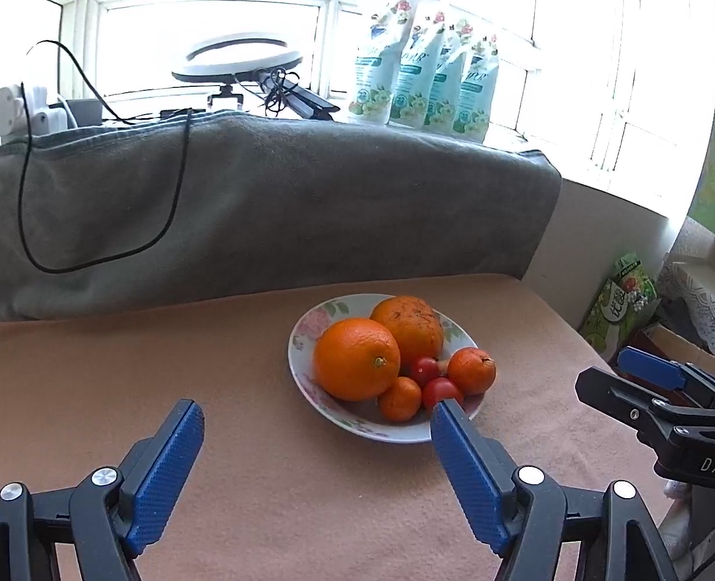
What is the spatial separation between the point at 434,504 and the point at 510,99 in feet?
4.96

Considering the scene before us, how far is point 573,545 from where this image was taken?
191 millimetres

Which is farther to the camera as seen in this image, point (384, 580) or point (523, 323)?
point (523, 323)

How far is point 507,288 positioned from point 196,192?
43.1 centimetres

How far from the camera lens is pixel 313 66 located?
0.94 meters

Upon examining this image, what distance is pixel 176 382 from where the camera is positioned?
271 mm

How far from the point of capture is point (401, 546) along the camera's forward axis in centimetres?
18.8

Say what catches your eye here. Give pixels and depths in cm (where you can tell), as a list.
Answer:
- peach blanket (93, 387): 23.9 cm
- grey towel (238, 202): 29.5 cm
- ring light (238, 60)
- black cable (21, 225)
- flowered white bowl (307, 341)

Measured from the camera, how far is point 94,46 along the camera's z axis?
607 mm

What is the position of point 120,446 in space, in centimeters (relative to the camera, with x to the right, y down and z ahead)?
(-17.7, 11.8, 20.5)

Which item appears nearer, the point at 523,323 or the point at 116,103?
the point at 523,323

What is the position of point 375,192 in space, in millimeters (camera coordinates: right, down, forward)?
(20, -101, 358)

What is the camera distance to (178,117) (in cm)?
27.0

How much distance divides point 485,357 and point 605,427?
19.0 cm

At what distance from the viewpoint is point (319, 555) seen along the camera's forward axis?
17.7 cm

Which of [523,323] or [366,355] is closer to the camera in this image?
[366,355]

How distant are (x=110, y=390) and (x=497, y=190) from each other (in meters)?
0.48

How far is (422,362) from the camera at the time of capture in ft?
0.93
